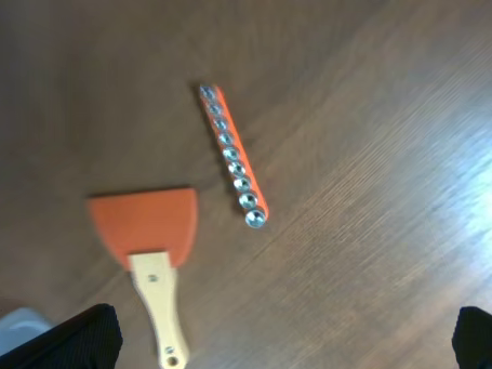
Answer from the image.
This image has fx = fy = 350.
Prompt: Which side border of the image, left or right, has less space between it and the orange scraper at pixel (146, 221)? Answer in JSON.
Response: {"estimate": "left"}

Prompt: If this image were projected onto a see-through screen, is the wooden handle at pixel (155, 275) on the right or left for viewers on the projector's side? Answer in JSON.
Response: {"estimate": "left"}

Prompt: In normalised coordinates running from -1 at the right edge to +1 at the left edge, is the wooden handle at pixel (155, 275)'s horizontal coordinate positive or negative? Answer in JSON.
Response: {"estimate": "positive"}

